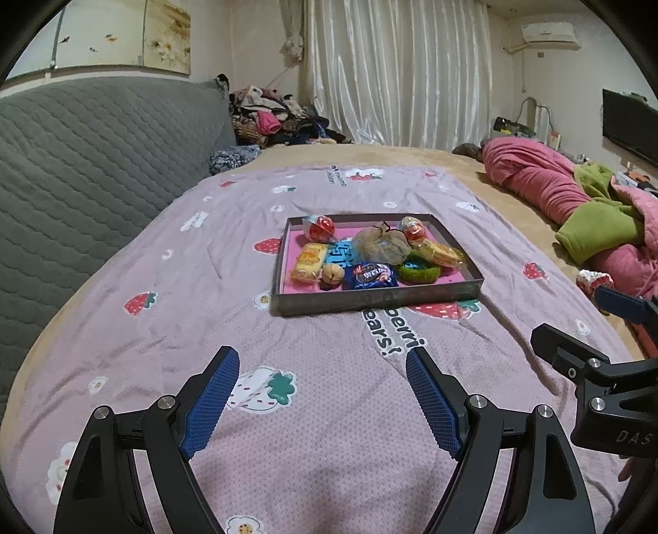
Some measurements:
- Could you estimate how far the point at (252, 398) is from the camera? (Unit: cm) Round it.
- 23 cm
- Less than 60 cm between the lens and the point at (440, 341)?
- Yes
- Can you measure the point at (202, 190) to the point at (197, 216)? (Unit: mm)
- 222 mm
